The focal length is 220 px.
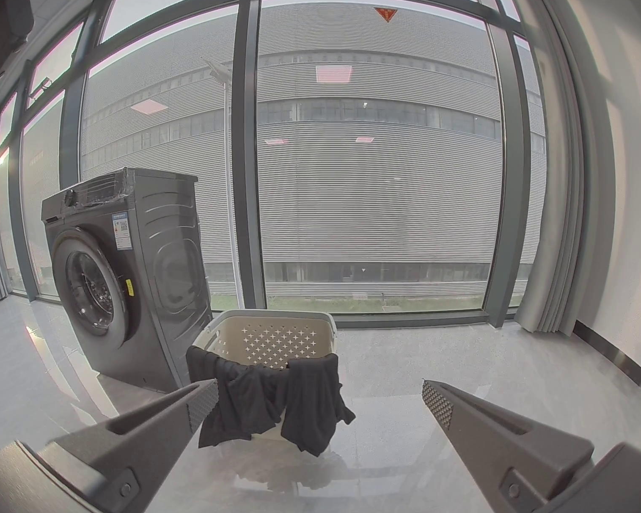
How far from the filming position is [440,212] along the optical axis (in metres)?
1.136

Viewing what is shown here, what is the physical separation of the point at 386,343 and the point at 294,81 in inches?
56.63

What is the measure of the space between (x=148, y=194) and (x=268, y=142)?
687mm

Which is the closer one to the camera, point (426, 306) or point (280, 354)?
point (280, 354)

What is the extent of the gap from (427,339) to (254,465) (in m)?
1.010

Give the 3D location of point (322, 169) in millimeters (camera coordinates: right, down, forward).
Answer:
(12, -449, 1095)

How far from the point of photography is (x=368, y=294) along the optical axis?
125.8cm

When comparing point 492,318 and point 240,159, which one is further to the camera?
point 492,318

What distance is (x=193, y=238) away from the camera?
33.11 inches

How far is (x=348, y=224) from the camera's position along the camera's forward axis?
1162mm

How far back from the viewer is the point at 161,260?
638 mm

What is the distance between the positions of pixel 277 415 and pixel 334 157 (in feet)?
3.623

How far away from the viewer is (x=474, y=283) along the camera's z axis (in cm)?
123.2

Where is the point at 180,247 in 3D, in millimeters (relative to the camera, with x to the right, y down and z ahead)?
(-533, -41, 751)

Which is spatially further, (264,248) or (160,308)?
(264,248)

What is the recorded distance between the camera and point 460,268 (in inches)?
47.59

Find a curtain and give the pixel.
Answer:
[551, 227]

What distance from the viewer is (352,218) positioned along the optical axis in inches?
45.43
